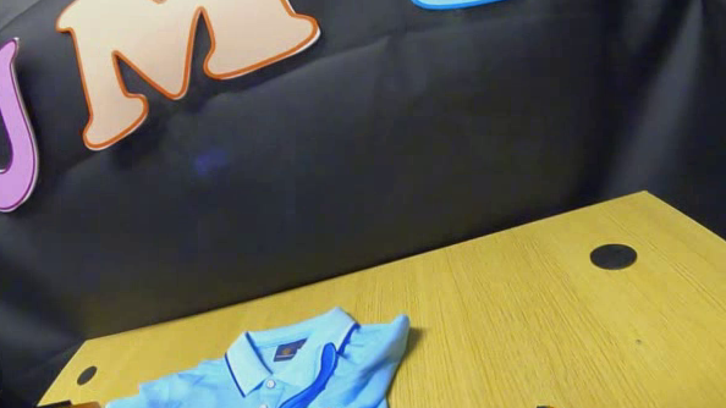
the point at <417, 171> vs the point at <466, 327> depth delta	144 mm
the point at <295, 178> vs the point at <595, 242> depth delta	89 mm
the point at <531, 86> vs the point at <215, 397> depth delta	101 mm
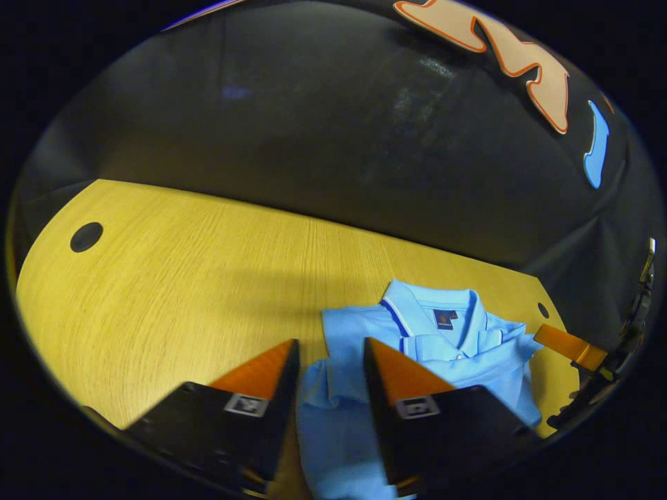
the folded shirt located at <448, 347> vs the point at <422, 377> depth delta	93 mm
